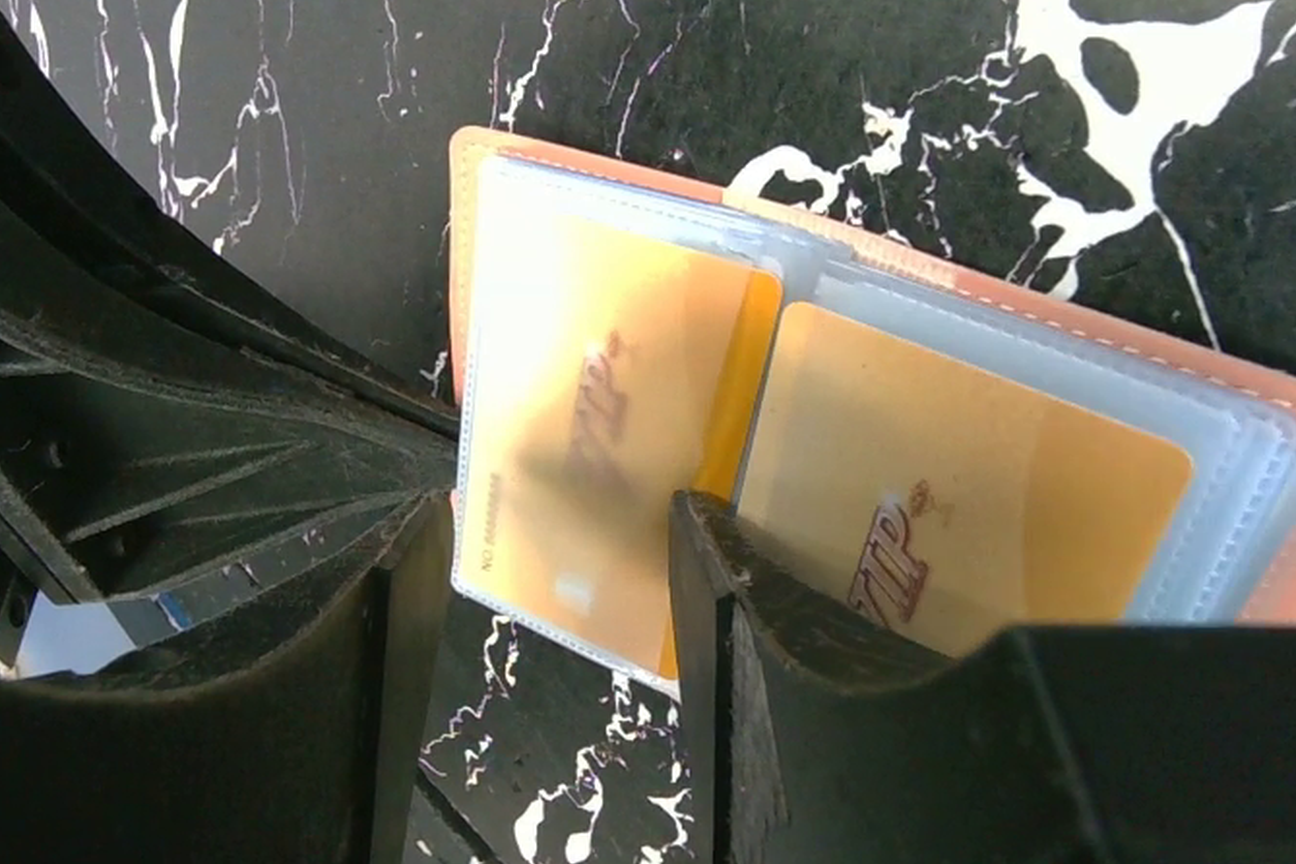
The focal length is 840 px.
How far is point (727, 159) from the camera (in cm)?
13.8
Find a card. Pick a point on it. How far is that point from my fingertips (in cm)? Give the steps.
Where the fingertips would meet: pixel (555, 509), depth ≈ 14.9 cm
Card: pixel (959, 502), depth ≈ 11.4 cm
Ahead = object depth - fingertip depth = 11.4 - 14.9 = -3.5 cm
Right of the fingertips ≈ 5.7 cm
Down from the fingertips ≈ -0.5 cm
Straight-line distance = sqrt(ahead^2 + right^2 + down^2) = sqrt((-3.5)^2 + 5.7^2 + (-0.5)^2) = 6.7 cm
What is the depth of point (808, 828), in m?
0.06
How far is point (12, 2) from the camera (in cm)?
30.6
